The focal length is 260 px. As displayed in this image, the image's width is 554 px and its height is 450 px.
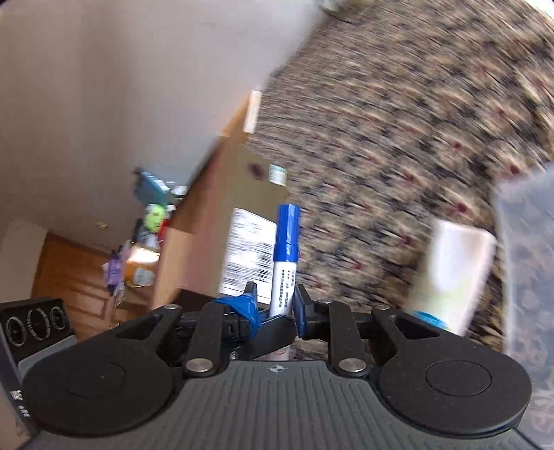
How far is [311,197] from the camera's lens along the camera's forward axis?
0.304 metres

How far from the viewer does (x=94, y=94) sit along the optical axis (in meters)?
0.657

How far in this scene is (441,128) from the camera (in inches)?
6.69

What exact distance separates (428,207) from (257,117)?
52.3 cm

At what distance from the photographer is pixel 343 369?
5.4cm

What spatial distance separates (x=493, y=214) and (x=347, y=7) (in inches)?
19.79

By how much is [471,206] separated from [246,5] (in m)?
0.616

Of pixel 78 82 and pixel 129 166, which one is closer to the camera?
pixel 78 82

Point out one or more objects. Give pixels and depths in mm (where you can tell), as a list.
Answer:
- clear plastic bin [528, 264]
- white tube [452, 276]: 121 mm
- shipping label [247, 253]: 284 mm

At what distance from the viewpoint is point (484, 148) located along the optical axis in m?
0.133

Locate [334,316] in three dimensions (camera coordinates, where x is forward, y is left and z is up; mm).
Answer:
(84, -20, -31)

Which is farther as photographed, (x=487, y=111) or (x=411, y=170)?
(x=411, y=170)

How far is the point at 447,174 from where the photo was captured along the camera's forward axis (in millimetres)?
159

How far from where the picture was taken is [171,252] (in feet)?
1.780

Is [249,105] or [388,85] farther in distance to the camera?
[249,105]

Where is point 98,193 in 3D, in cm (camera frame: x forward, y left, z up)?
(124.5, 103.1, 18.4)

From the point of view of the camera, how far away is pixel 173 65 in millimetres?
596

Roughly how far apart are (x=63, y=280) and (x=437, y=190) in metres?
3.011
